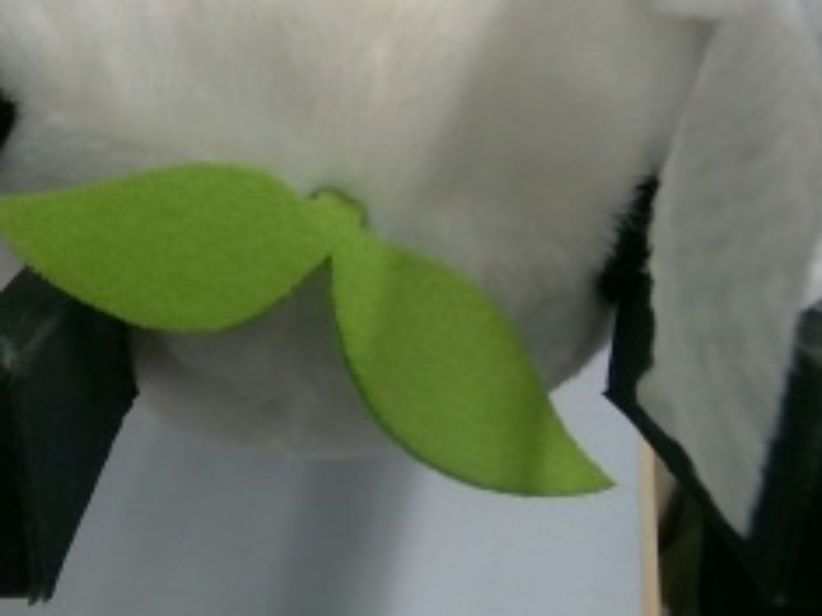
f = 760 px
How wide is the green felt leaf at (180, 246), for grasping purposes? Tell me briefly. Maybe 1.5 cm.
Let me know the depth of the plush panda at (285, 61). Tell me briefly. 8.4 cm.
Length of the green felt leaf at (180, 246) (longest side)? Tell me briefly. Roughly 2.6 cm.
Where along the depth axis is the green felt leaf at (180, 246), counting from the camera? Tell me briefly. Estimated at 7.0 cm.
